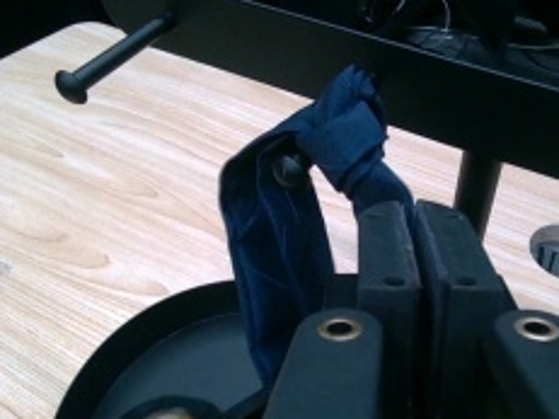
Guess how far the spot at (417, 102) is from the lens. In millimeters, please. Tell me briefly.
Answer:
The camera is separated from the spot at (417, 102) by 132 mm.
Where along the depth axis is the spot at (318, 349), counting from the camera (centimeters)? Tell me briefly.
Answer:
The spot at (318, 349) lies at roughly 6.8 cm from the camera.
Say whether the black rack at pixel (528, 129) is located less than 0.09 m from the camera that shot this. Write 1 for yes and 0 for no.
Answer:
0
